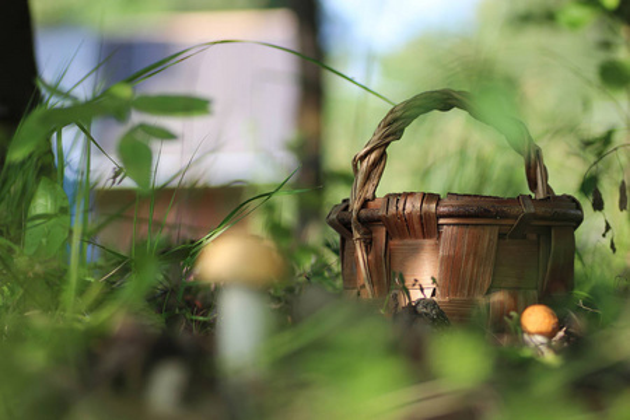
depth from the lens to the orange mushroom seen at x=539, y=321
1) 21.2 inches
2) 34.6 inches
2
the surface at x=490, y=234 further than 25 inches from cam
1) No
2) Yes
2
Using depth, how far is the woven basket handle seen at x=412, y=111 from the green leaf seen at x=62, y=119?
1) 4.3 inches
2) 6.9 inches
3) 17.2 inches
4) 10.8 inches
3
